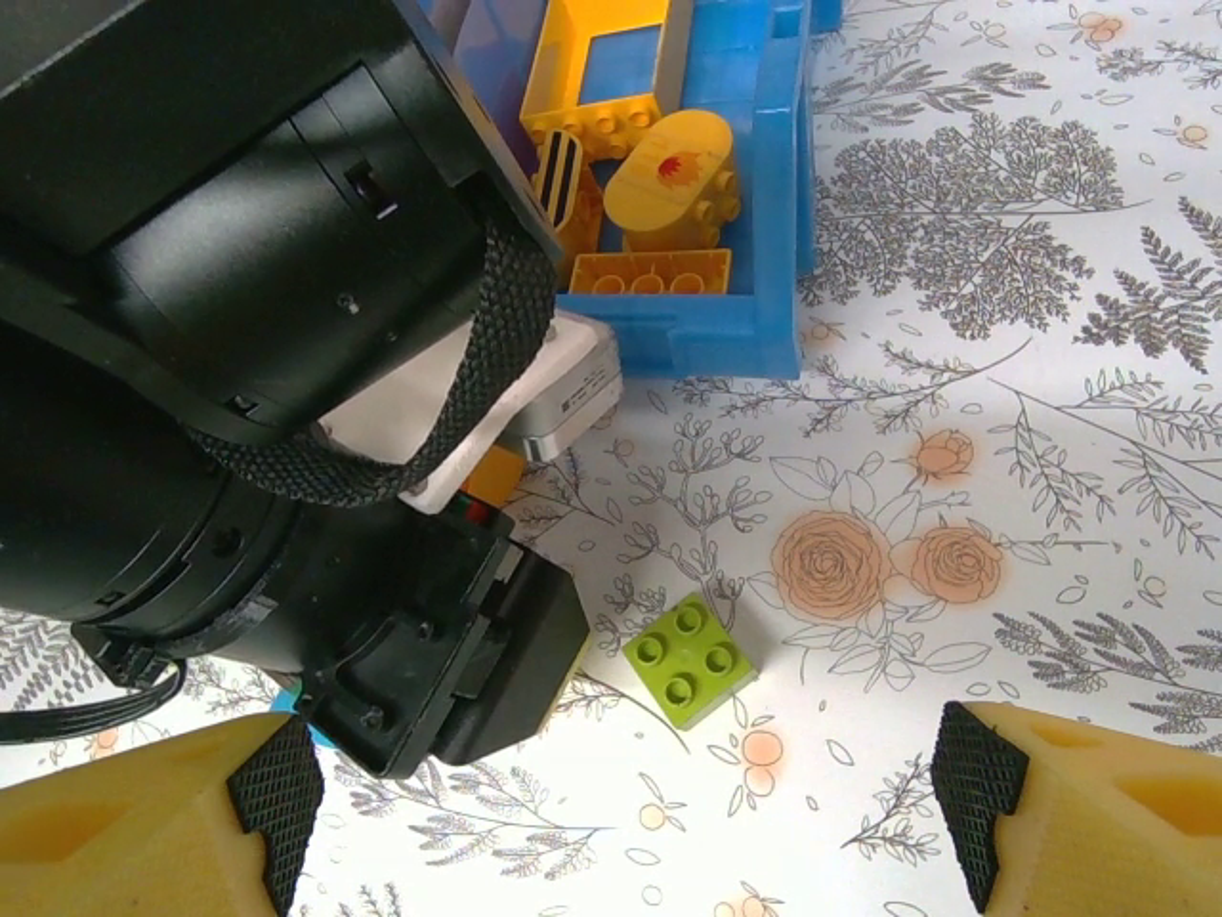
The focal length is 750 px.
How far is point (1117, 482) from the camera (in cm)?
24.2
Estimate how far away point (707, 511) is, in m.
0.28
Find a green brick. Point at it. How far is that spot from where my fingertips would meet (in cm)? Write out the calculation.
Where the fingertips would meet: pixel (626, 742), depth ≈ 9.3 cm
Green brick: pixel (690, 654), depth ≈ 24.0 cm
Forward = object depth - fingertip depth = 24.0 - 9.3 = 14.7 cm
Right of the fingertips ≈ 2.3 cm
Down from the fingertips ≈ 2.8 cm
Total distance = √(forward² + right² + down²) = √(14.7² + 2.3² + 2.8²) = 15.1 cm
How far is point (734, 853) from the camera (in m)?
0.23
